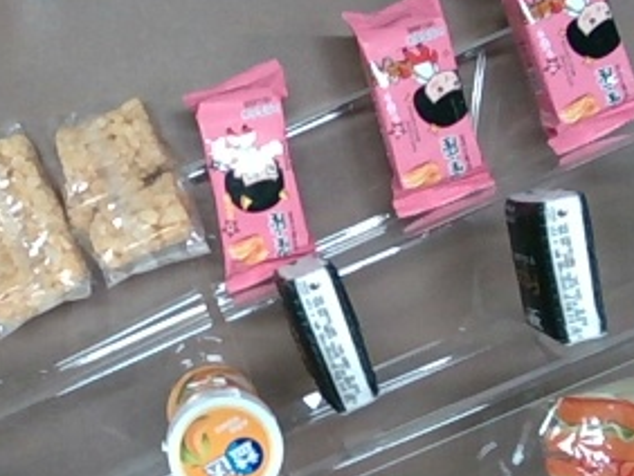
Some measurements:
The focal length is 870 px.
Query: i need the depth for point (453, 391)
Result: 59.3 centimetres, roughly.
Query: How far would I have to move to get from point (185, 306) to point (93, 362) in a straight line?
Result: 7.1 centimetres
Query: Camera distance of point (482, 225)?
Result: The depth is 59.1 centimetres.
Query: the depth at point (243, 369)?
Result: 56.7 centimetres or so.
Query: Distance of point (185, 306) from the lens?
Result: The depth is 55.7 centimetres.
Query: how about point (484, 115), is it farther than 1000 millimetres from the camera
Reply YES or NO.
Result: NO
